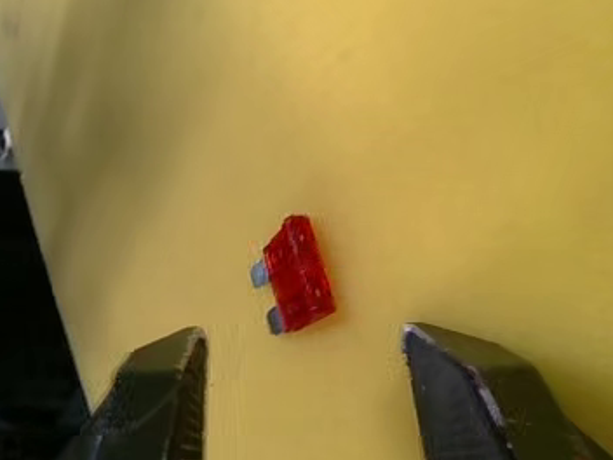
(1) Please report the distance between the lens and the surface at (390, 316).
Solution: In this image, the depth of the surface at (390, 316) is roughly 4.5 in.
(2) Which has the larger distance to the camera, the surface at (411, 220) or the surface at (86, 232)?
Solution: Depth comparison of the surface at (411, 220) and the surface at (86, 232): the farther is the surface at (86, 232).
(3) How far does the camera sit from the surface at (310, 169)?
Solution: The distance from the camera to the surface at (310, 169) is 5.2 in.
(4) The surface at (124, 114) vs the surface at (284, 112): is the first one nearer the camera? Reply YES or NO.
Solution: NO
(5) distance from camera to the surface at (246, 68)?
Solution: The depth of the surface at (246, 68) is 6.0 in.
